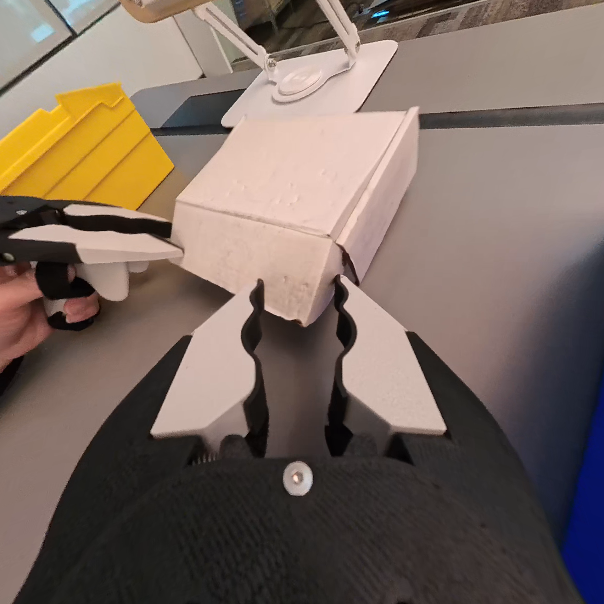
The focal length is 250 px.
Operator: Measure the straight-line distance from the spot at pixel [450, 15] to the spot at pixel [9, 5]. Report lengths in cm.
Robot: 303.0
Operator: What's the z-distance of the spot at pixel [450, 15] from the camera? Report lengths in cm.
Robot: 172.8
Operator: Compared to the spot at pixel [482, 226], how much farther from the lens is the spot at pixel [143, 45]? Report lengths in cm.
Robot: 216.7
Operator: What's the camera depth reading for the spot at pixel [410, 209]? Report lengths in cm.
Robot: 20.3
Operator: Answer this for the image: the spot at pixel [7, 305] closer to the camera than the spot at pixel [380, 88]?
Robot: yes
